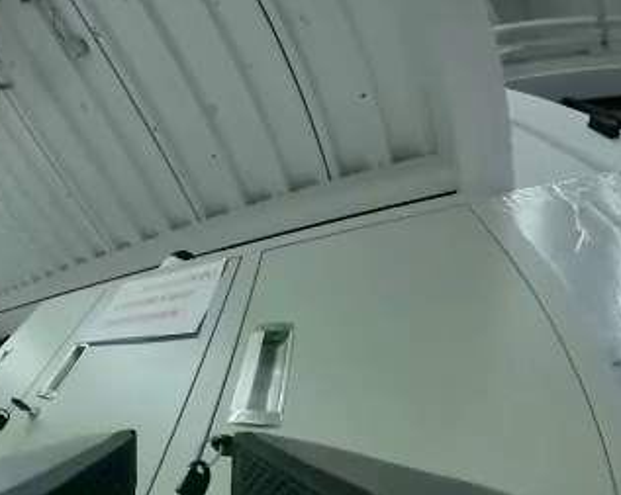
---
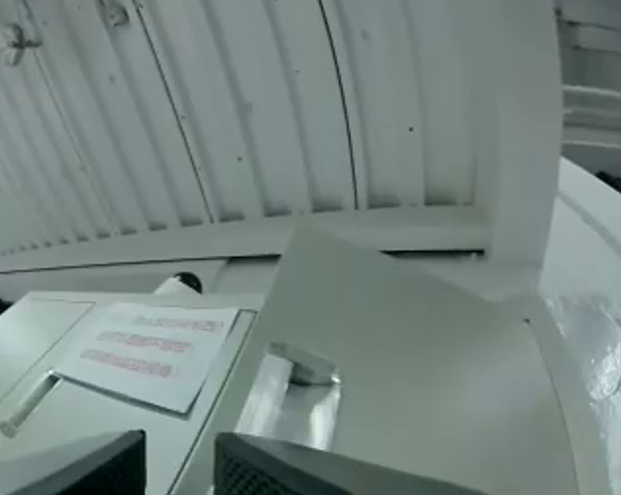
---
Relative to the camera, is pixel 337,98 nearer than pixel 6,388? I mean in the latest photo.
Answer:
no
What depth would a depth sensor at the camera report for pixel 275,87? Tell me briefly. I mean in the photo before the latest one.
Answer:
From where the picture was taken, pixel 275,87 is about 1.28 m away.
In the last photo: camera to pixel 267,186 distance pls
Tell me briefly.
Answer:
The camera is separated from pixel 267,186 by 1.44 m.
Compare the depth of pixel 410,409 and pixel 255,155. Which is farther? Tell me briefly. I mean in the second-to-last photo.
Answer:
Of pixel 410,409 and pixel 255,155, the one with the larger depth is pixel 255,155.
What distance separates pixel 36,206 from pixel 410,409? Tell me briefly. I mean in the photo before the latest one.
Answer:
The distance of pixel 36,206 from pixel 410,409 is about 2.38 m.
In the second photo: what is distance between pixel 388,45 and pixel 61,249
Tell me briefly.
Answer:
The direct distance between pixel 388,45 and pixel 61,249 works out to 2.39 m.
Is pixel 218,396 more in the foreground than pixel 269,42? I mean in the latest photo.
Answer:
yes
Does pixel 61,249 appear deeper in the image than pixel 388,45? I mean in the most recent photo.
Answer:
yes
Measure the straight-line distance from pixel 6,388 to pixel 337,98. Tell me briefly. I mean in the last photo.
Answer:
The distance of pixel 6,388 from pixel 337,98 is about 1.38 m.
